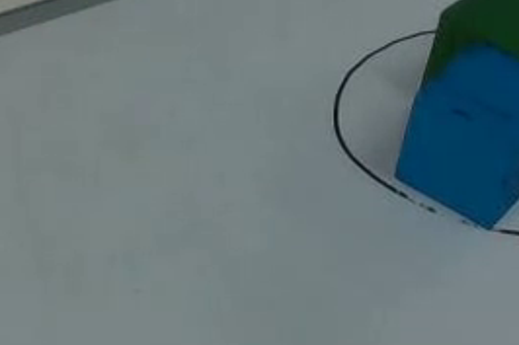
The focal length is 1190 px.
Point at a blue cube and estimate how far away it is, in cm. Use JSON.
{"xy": [486, 119], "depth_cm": 49.3}
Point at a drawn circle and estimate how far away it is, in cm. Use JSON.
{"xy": [377, 178], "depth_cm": 54.1}
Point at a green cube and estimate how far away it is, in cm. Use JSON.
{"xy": [512, 16], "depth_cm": 53.5}
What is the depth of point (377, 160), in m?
0.549
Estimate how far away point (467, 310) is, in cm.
49.3
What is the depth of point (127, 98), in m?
0.572
